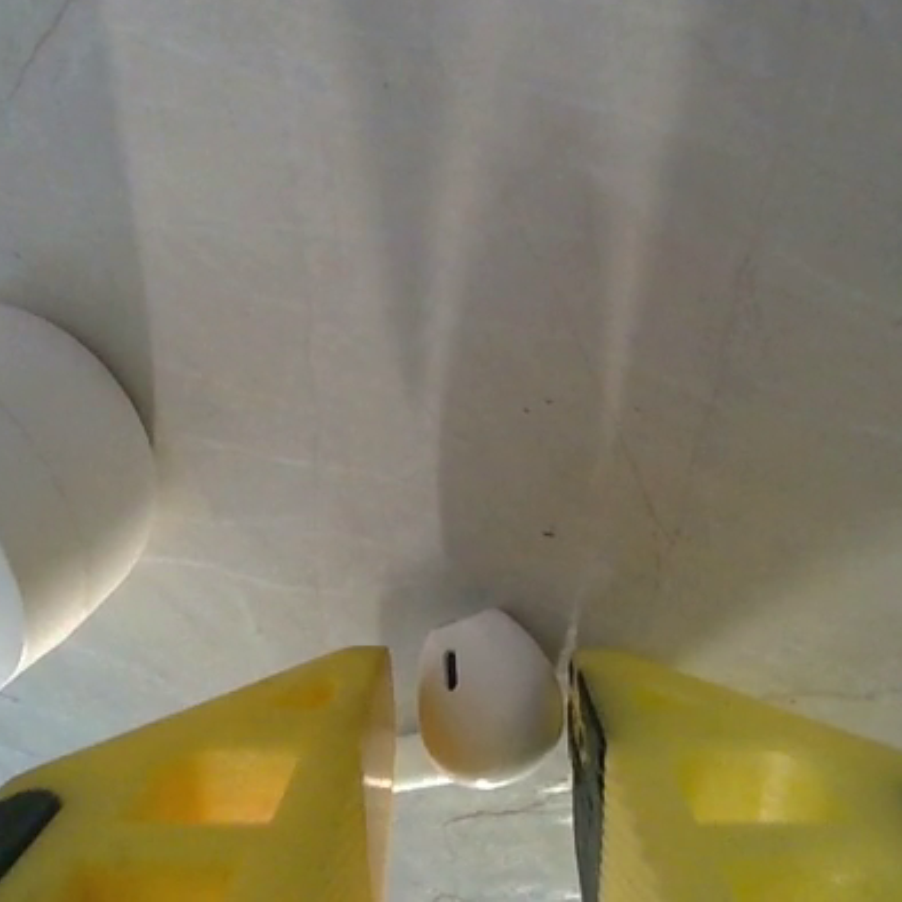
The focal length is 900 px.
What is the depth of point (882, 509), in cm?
7.3
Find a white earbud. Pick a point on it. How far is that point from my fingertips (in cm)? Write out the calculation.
Where the fingertips would meet: at (479, 695), depth ≈ 9.3 cm
White earbud: at (488, 706), depth ≈ 8.6 cm
Forward = object depth − fingertip depth = 8.6 − 9.3 = -0.7 cm
Right of the fingertips ≈ 0.1 cm
Down from the fingertips ≈ -0.1 cm
Straight-line distance = √(forward² + right² + down²) = √((-0.7)² + 0.1² + (-0.1)²) = 0.7 cm
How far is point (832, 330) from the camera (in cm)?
6.9
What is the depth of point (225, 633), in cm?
11.4
